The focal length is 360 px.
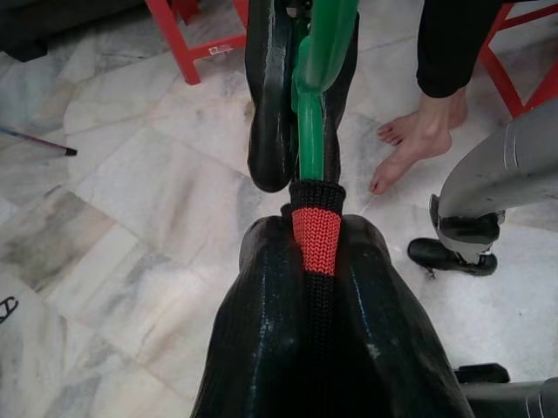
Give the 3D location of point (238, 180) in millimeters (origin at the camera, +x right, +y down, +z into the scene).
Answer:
(-129, -77, 1017)

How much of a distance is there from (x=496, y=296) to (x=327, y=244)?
2.836 ft

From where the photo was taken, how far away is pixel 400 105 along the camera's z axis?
1010 millimetres

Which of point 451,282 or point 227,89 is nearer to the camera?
point 451,282

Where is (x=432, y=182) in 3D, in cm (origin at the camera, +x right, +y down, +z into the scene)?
(38.3, -6.4, 90.1)

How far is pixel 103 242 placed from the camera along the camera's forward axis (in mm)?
1044

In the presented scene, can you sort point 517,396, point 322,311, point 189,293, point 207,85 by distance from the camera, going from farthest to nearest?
1. point 207,85
2. point 189,293
3. point 517,396
4. point 322,311

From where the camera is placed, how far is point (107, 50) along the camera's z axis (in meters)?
1.312

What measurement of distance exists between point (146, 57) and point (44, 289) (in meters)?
0.845

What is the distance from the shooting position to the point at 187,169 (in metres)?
1.066

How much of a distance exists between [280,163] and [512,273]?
2.864 feet

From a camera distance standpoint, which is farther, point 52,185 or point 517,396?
point 52,185

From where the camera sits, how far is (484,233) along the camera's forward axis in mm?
504

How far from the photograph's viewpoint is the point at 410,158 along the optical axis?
2.500ft

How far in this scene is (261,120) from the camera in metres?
0.100

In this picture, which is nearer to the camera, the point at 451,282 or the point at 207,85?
the point at 451,282

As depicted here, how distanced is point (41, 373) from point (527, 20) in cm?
157.5

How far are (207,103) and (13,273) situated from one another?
0.803 m

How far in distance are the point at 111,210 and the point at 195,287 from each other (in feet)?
1.263

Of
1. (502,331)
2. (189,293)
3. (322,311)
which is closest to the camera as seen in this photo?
(322,311)

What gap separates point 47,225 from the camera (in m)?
1.109

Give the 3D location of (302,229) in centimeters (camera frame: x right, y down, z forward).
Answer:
(0.4, 0.5, 7.3)

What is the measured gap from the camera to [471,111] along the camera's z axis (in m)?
0.950
